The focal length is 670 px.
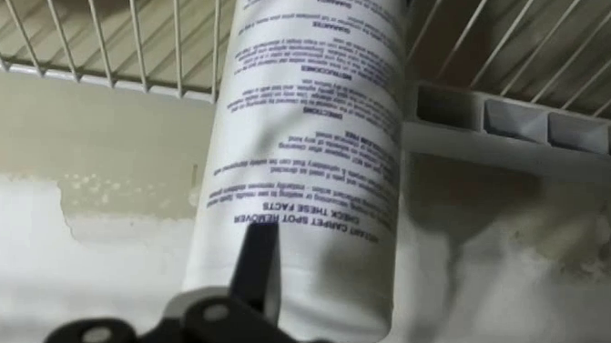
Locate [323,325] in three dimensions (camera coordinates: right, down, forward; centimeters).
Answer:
(0.6, 5.3, 23.2)

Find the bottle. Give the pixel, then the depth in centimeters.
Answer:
(318, 86), 25.7 centimeters

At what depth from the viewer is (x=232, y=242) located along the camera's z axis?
237 millimetres

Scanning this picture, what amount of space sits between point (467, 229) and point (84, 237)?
293 mm

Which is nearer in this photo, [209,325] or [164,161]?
[209,325]

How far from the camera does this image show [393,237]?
255mm

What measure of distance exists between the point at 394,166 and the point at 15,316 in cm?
32.2

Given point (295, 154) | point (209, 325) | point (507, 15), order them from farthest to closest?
point (507, 15), point (295, 154), point (209, 325)

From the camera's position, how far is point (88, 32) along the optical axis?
456 mm

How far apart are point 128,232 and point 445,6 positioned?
0.278 metres

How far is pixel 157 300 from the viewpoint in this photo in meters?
0.484

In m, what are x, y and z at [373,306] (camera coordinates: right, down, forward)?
(0.024, 0.047, 0.233)

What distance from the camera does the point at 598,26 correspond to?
39.0 centimetres

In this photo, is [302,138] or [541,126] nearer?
[302,138]

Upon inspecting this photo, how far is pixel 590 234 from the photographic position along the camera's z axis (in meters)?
0.543

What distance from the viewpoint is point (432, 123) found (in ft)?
1.502

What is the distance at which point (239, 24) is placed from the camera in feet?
0.969
